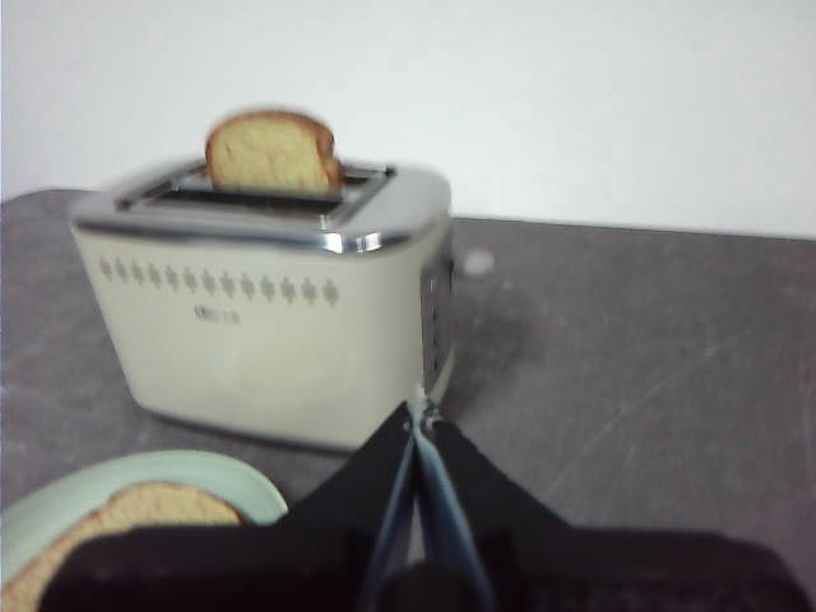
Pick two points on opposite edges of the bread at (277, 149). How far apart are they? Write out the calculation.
True span ≈ 9.1 cm
Endpoints: (207, 146), (332, 153)
Apparent span = √((332 - 207)² + (153 - 146)²) = 125 px
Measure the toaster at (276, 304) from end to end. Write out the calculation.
True span ≈ 24.7 cm
Endpoints: (98, 300), (451, 308)
Apparent span = √((451 - 98)² + (308 - 300)²) = 353 px
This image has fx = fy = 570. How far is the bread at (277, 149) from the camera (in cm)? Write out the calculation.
Depth = focal length · true span / apparent span = 570 · 9.1 / 125 = 41.5 cm
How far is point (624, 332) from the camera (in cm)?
54.6
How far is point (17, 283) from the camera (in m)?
0.692
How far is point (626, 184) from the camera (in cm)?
73.9
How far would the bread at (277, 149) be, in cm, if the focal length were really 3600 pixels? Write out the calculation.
Depth = focal length · true span / apparent span = 3600 · 9.1 / 125 = 262.1 cm
